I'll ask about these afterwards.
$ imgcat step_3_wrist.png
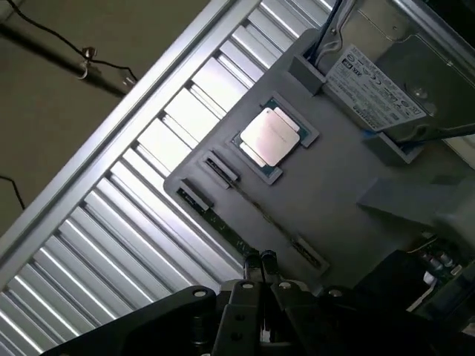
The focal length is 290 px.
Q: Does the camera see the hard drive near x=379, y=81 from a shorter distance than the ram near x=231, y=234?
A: yes
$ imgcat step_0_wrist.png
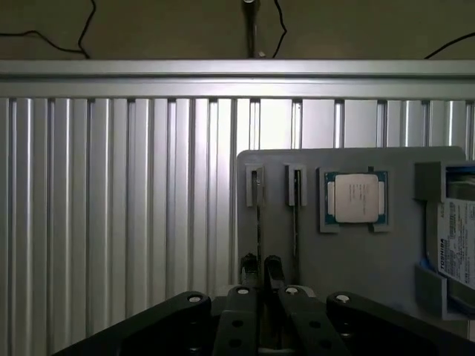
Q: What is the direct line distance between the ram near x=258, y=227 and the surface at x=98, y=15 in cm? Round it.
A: 101 cm
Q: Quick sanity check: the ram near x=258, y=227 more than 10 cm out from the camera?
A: yes
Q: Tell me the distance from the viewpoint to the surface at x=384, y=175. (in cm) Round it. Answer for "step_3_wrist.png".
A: 26 cm
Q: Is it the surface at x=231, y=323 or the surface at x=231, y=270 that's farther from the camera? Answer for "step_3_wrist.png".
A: the surface at x=231, y=270
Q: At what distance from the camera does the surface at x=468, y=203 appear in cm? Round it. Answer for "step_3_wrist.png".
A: 13 cm
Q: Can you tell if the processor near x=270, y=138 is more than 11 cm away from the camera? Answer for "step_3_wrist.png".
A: yes
